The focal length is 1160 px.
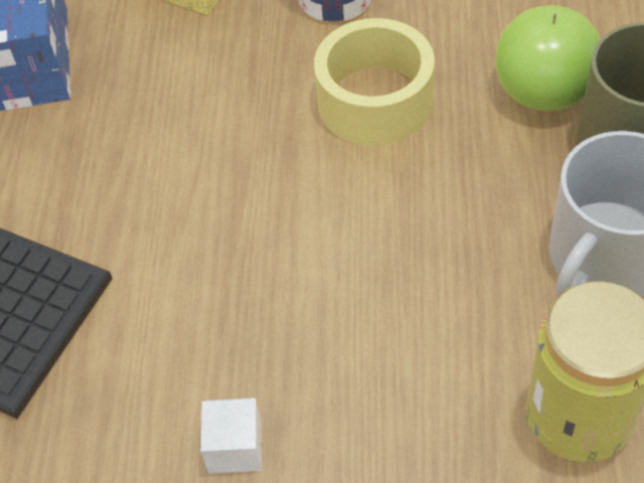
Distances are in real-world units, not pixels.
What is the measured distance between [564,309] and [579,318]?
0.011 meters

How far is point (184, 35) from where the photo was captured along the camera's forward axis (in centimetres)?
102.6

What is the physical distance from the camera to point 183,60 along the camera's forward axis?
1.008m

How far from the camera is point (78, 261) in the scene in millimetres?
875

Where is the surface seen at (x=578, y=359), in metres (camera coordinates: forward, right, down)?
(0.683, 0.151, 0.070)

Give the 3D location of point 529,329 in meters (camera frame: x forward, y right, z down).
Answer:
(0.834, 0.149, 0.063)

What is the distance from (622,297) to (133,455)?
34.5cm

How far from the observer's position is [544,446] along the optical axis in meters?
0.774

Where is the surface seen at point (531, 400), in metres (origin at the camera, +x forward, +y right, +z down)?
(0.762, 0.138, 0.105)

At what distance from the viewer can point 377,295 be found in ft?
2.816

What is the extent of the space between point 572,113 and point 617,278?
183mm

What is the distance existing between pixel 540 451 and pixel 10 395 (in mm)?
370

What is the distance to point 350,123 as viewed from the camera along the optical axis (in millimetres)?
924

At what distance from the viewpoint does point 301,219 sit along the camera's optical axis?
35.52 inches

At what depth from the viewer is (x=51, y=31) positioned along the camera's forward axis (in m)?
0.948

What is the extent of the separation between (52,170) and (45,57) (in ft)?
0.304

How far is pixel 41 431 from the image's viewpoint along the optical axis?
31.93 inches
